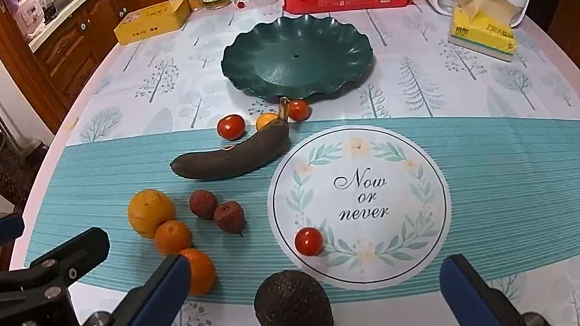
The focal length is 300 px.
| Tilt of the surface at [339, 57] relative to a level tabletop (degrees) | 9 |
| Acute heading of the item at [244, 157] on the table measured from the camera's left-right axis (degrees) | 25 |
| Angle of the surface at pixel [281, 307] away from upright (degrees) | 80 |
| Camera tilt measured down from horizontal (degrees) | 53 |
